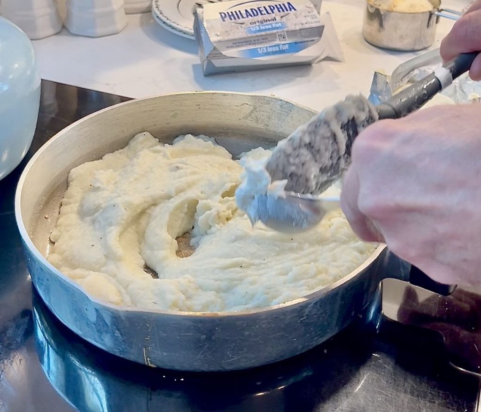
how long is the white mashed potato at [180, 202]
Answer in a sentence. The object referred to as the white mashed potato at [180, 202] is roughly 0.229 m long.
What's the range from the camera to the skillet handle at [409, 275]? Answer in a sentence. The estimated depth of the skillet handle at [409, 275] from the camera is 0.595 m.
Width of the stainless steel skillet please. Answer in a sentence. To fit around the stainless steel skillet, the fingers should spread 0.222 m.
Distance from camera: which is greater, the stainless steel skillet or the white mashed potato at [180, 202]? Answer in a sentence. Depth comparison of the stainless steel skillet and the white mashed potato at [180, 202]: the farther is the white mashed potato.
